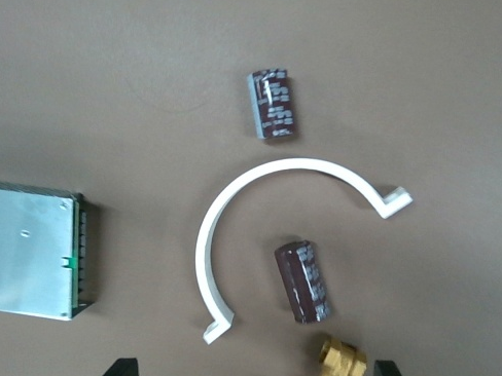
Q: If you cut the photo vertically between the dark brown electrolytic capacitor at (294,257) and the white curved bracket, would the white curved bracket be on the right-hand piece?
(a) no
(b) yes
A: (b) yes
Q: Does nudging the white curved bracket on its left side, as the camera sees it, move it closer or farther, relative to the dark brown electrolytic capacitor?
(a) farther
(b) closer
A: (a) farther
